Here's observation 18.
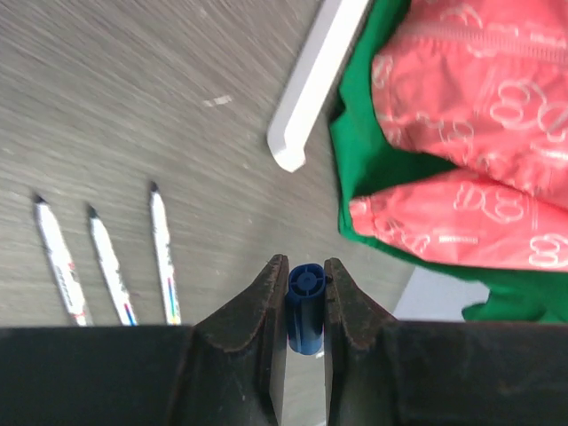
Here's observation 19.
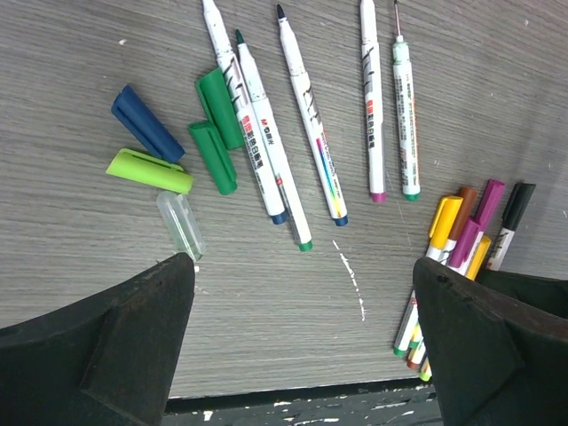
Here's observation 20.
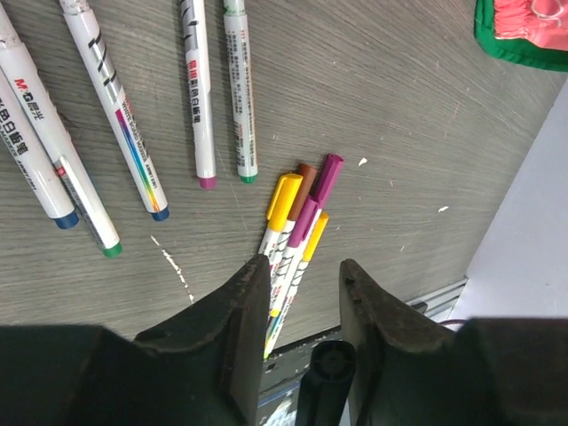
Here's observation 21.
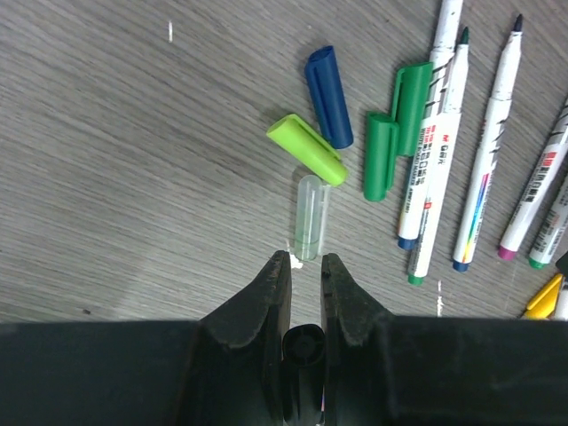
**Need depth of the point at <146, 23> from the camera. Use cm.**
14.4

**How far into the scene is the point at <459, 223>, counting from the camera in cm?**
21.3

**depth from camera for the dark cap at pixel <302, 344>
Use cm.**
9.9

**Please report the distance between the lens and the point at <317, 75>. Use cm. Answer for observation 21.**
15.3

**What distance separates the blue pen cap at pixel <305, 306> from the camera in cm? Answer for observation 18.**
12.2

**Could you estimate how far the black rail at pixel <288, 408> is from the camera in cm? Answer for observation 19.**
30.3

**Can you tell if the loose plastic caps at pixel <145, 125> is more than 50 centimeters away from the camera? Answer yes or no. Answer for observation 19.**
No.

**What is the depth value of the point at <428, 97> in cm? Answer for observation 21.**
16.7

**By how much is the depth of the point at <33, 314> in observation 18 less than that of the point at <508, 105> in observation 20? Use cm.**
26.2

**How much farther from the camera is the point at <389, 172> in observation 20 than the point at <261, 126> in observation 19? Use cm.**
14.6

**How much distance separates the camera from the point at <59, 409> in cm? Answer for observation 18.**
3.1

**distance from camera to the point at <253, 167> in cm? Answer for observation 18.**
32.1

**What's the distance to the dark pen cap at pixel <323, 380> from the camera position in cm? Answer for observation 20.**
9.0

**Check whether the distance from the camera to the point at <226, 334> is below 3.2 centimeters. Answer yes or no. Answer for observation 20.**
No.

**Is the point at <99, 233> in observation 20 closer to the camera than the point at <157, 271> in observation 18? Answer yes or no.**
Yes.

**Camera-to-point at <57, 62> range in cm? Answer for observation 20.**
15.1

